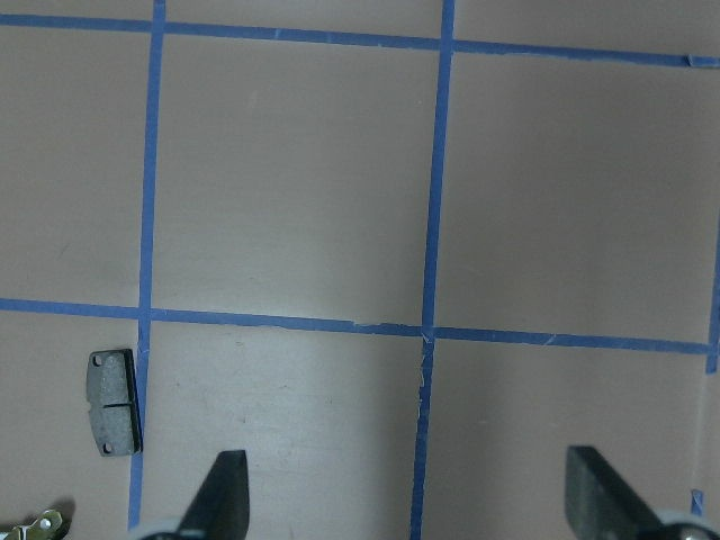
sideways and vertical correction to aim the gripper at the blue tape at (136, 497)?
0.209 m left / 0.168 m down
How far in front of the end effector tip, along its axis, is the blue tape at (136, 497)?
0.268 m
